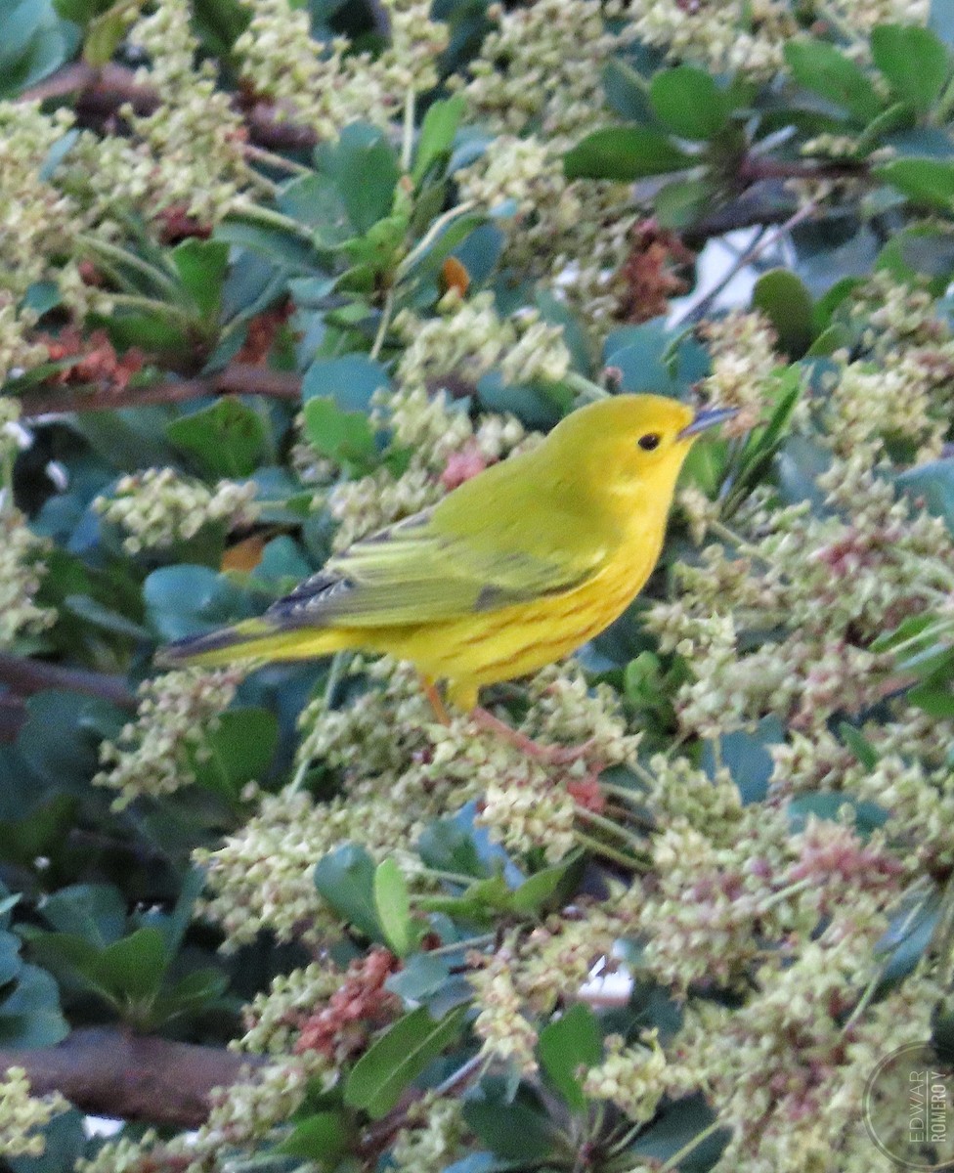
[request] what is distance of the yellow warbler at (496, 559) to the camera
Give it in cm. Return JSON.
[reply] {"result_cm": 53.3}
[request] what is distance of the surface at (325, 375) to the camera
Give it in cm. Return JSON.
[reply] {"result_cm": 48.3}
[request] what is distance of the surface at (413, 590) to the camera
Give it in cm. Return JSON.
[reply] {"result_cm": 52.4}
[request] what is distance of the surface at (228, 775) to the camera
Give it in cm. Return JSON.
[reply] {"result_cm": 48.3}
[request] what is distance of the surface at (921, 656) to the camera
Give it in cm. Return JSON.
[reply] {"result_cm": 38.7}
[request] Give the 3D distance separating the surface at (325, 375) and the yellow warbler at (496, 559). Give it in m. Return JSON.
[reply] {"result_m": 0.067}
